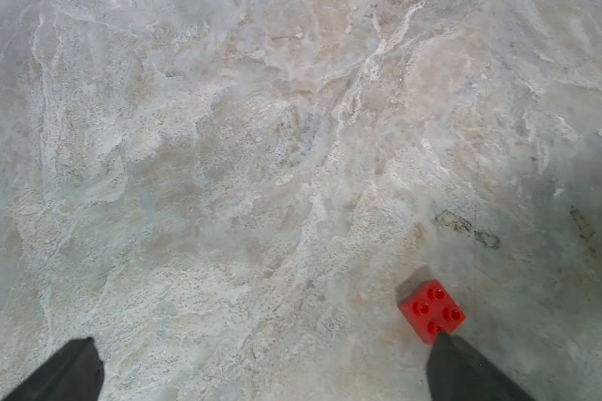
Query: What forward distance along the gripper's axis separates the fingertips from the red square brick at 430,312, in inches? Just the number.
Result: 4.8
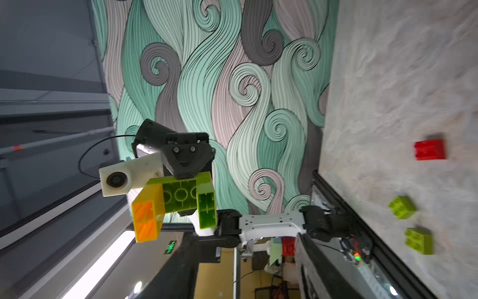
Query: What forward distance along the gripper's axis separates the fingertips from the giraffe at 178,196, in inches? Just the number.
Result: 2.6
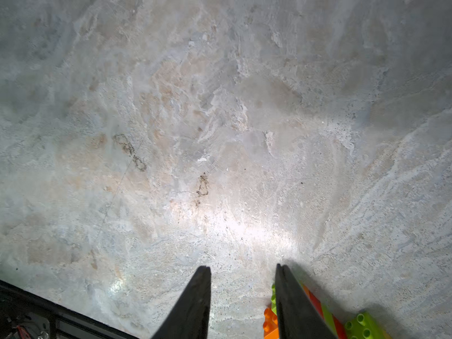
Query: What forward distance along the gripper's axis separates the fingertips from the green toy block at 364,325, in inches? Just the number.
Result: 2.1
